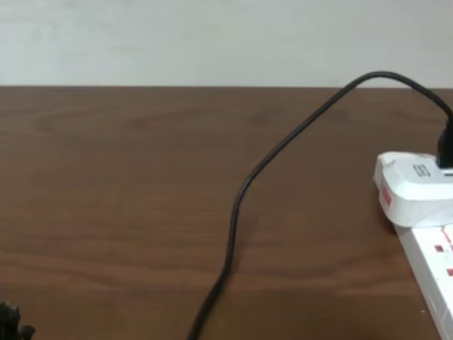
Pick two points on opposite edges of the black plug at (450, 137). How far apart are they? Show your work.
True size ~ 3.5 cm
Edges: (450, 119), (450, 167)
Size in the image = 167 - 119 = 48 px
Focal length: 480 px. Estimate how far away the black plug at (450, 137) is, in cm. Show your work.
Distance = focal length * true size / size in the image = 480 * 3.5 / 48 = 35.0 cm
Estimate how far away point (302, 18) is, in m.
0.567
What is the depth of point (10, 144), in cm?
49.3
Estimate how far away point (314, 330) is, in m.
0.294
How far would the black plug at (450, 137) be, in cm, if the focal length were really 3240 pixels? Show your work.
Distance = focal length * true size / size in the image = 3240 * 3.5 / 48 = 236.2 cm
